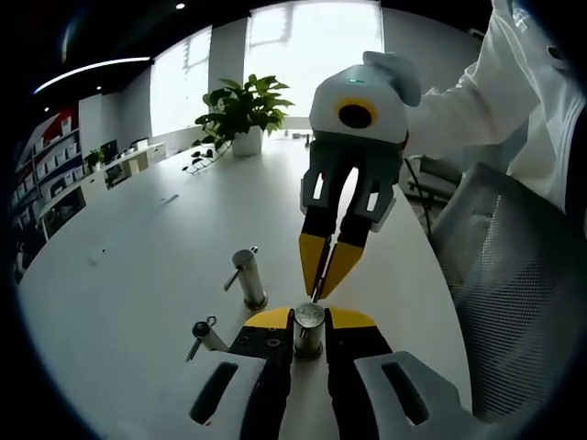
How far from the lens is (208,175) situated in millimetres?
557

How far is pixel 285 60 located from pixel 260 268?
261.3 cm

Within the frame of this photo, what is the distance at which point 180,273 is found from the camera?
0.21m

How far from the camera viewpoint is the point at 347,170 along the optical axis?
0.558 ft

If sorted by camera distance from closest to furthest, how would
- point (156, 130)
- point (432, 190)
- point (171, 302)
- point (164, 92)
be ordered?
point (171, 302), point (432, 190), point (164, 92), point (156, 130)

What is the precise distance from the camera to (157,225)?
1.022ft

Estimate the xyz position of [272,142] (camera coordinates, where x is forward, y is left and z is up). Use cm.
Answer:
(106.1, 19.6, 48.2)

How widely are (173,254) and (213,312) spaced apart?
0.441ft

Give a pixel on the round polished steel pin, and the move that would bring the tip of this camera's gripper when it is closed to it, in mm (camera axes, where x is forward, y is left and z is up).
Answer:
(309,331), offset (-1, 1, -12)

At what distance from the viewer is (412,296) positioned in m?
0.20

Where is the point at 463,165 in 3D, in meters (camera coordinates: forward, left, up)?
(1.300, -1.461, 0.548)

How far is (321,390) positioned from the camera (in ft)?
0.38

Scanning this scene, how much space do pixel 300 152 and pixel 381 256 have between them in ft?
2.22

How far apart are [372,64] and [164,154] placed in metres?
3.41

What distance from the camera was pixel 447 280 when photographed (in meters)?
0.23

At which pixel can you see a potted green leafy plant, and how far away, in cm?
(243,110), 64.1 cm

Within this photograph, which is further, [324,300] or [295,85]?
[295,85]

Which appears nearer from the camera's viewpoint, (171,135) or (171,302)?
(171,302)

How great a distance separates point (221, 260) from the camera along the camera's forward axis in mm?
243
